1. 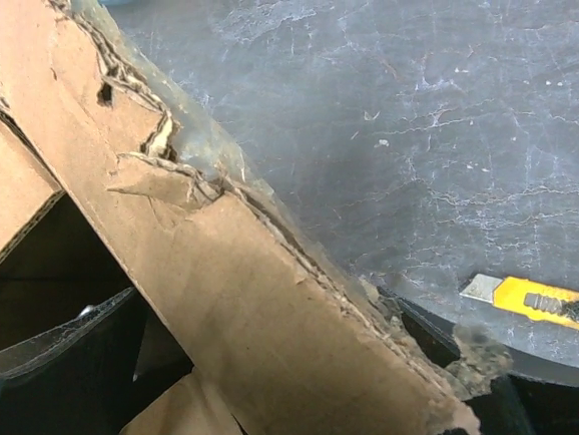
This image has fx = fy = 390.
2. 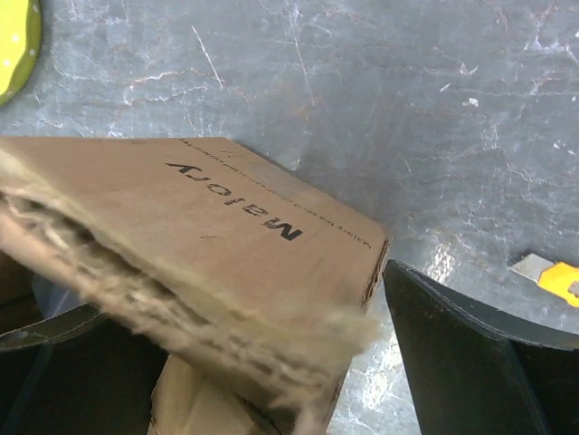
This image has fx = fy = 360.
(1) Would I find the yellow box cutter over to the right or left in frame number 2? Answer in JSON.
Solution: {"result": "right"}
